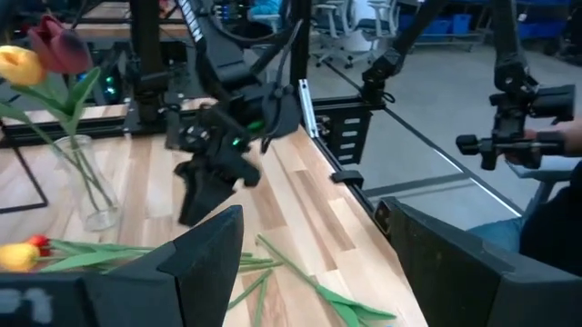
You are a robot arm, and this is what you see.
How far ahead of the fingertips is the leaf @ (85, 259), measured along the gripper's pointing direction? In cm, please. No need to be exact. approximately 21cm
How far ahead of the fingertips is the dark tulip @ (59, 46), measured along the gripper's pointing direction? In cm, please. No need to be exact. approximately 17cm
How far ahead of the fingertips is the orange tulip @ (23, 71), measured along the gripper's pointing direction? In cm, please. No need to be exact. approximately 16cm
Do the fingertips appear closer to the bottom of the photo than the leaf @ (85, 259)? no
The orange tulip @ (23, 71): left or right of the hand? left
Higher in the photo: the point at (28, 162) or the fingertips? the point at (28, 162)
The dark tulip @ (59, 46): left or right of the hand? left
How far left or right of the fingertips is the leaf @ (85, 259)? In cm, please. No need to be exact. left by 28cm
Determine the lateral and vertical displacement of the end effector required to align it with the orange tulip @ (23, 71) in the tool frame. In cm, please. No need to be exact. left by 23cm, up by 5cm
